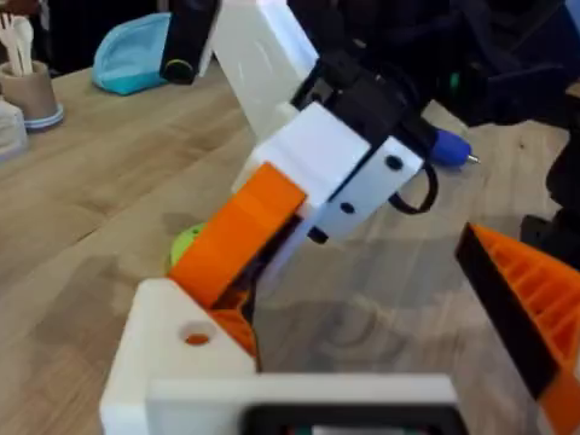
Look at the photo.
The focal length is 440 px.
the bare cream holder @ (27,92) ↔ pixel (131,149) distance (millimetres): 137
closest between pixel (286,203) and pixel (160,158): pixel (286,203)
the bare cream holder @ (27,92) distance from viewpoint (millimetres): 506
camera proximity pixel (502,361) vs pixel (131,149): pixel (502,361)
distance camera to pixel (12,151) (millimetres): 477
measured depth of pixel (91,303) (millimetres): 340
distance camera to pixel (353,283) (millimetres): 418
